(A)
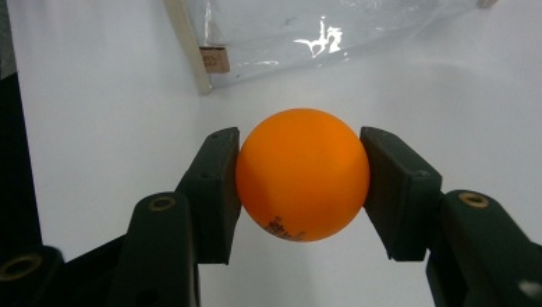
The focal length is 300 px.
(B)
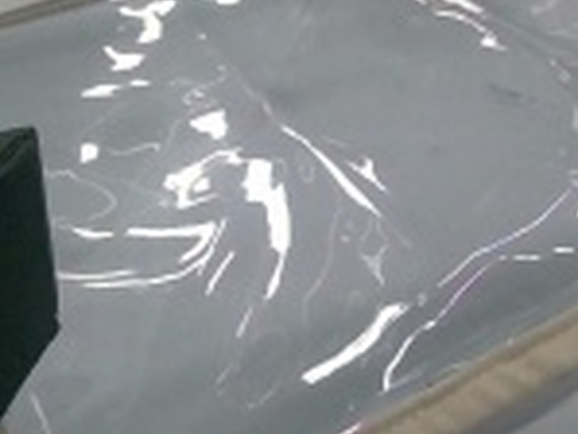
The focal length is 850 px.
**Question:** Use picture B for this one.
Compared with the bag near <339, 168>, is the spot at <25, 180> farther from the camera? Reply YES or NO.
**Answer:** NO

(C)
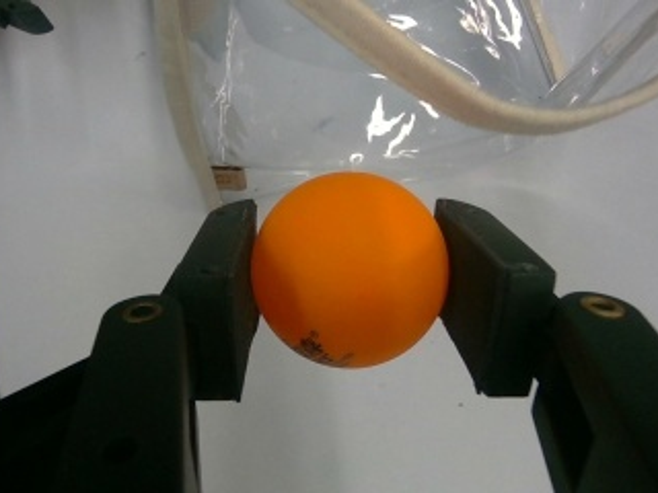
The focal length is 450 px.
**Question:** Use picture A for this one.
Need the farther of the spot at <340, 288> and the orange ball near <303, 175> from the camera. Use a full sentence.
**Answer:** For the spot at <340, 288> versus the orange ball near <303, 175>, the deeper object is the spot at <340, 288>.

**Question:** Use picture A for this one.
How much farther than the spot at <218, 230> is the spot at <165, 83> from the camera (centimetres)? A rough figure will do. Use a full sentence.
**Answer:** How much farther the spot at <165, 83> is than the spot at <218, 230> from the camera: 18 cm.

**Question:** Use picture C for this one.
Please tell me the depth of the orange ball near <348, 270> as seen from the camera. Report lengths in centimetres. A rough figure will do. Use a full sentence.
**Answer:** The orange ball near <348, 270> is at a depth of 9 cm.

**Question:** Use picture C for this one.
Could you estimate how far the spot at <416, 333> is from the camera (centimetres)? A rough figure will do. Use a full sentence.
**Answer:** Relative to the camera, the spot at <416, 333> sits at a depth of 9 cm.

